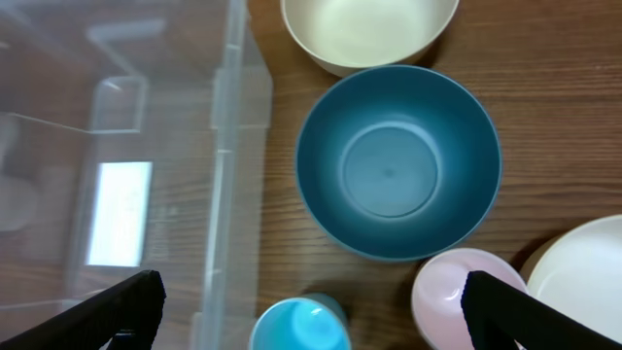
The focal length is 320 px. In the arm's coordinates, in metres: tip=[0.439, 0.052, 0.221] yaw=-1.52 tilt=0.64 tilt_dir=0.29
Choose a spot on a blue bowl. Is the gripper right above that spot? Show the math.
Blue bowl: at (398, 151)
Spot straight below the gripper: (348, 250)
Offset right in the image ≈ 0.053 m
Offset up in the image ≈ 0.099 m
Image right, in the arm's axes = (cos(yaw), sin(yaw)) = (cos(-1.52), sin(-1.52)) = (0.051, -0.999)
Image up, in the arm's axes = (-sin(yaw), cos(yaw)) = (0.999, 0.051)
Move = offset right × image right + offset up × image up = 0.053 × (0.051, -0.999) + 0.099 × (0.999, 0.051) = (0.102, -0.048) m
New position = tip + move = (0.439, 0.052) + (0.102, -0.048) = (0.541, 0.004) m
Distance to move = √(0.102² + (-0.048)²) = 0.113 m
Lined up (within 0.02 m)? 0.113 ≥ 0.02, so no
